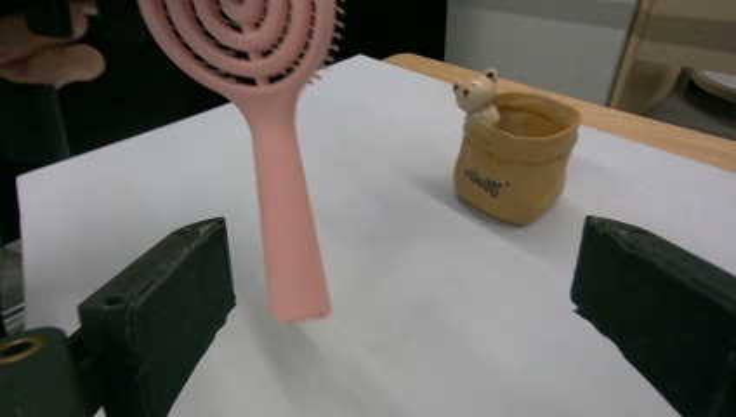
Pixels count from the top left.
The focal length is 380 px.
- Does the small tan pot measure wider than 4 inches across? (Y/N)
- N.
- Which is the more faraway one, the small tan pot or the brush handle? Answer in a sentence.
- Of the small tan pot and the brush handle, the one with the larger depth is the small tan pot.
